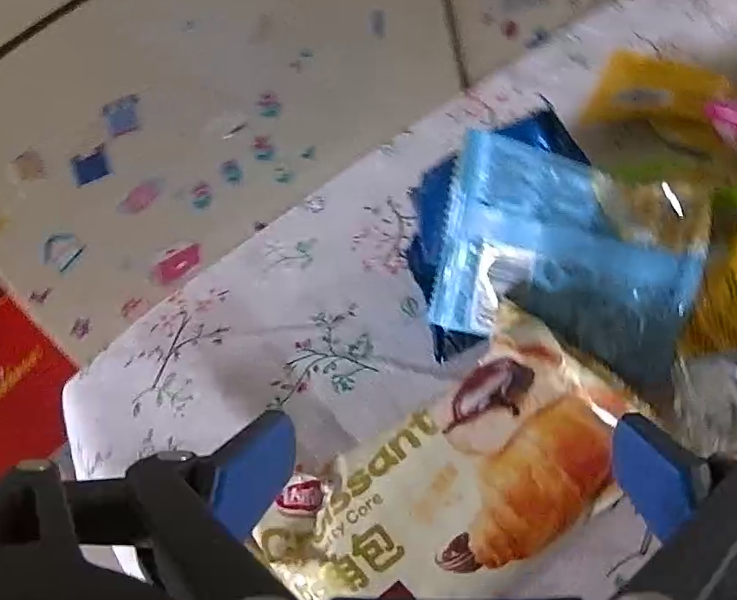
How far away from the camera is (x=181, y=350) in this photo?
0.29m

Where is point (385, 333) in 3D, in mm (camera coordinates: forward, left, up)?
(261, -7, -14)

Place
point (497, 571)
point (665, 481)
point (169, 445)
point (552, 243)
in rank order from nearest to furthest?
point (665, 481)
point (497, 571)
point (552, 243)
point (169, 445)

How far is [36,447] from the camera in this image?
0.51 m

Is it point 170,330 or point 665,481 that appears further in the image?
point 170,330

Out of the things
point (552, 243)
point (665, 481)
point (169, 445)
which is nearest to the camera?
point (665, 481)

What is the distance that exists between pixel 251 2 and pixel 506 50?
0.17 m

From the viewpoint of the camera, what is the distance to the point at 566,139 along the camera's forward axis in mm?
241

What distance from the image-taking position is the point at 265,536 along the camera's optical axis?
168 millimetres

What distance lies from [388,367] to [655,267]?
4.25 inches

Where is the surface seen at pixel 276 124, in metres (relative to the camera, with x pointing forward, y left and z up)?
(0.304, 0.046, 0.084)

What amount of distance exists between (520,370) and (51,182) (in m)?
0.21

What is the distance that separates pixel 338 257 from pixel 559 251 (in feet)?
0.42

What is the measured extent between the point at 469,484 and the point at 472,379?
0.03m

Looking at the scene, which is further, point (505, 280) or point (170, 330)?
point (170, 330)

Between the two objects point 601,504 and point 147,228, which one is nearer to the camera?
point 601,504

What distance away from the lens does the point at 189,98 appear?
271 mm

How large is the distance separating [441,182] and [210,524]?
0.595ft

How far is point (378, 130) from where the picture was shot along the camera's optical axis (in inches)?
13.38

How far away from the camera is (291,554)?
16.2 cm

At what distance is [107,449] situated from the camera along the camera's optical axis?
26.7 centimetres

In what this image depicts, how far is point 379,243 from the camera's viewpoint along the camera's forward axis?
29.8cm

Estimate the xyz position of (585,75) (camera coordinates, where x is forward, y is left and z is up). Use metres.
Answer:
(0.339, -0.122, 0.129)
